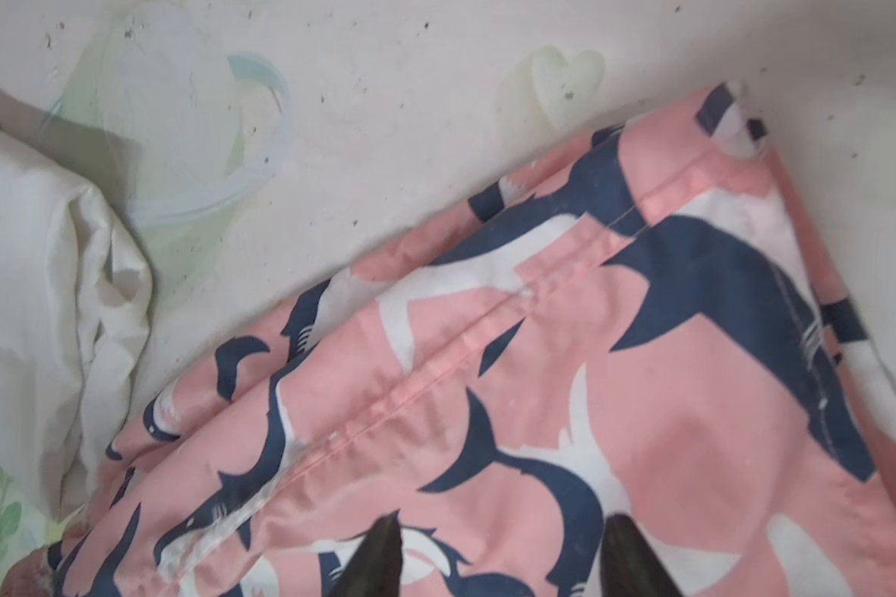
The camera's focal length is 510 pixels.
I need to know whether the pink garment at pixel (604, 347) is less than 3 inches from the hand's fingertips. Return a boolean.
False

Straight-line distance, gripper fingertips to the white garment at pixel (26, 274)? Round it.
Approx. 17 inches

